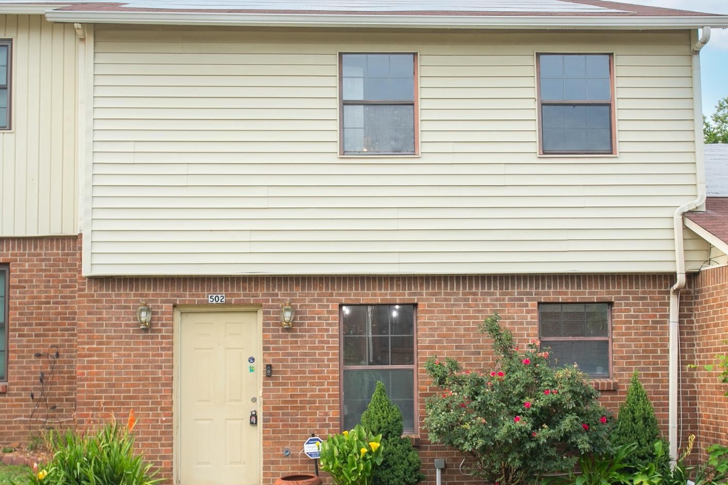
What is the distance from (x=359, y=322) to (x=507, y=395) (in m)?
2.05

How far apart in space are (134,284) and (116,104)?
214 centimetres

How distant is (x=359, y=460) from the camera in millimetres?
9515

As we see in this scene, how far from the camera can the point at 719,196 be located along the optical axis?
37.8 ft

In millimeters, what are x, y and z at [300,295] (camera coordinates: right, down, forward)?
(-764, 641, 10533)

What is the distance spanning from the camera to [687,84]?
432 inches

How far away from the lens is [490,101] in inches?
428

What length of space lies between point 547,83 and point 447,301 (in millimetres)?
2979

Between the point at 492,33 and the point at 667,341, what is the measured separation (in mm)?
4333

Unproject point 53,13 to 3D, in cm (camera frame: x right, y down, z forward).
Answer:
(-352, -259, 1007)

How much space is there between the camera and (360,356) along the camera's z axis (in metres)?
10.6

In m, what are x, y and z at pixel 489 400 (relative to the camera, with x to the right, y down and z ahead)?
(1.36, 1.71, 9.51)

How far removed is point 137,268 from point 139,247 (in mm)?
238

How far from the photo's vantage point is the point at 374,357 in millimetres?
10603

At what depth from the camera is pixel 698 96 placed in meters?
11.0

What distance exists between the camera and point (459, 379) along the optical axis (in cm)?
989

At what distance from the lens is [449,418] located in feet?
31.1

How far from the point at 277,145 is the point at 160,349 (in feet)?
9.15
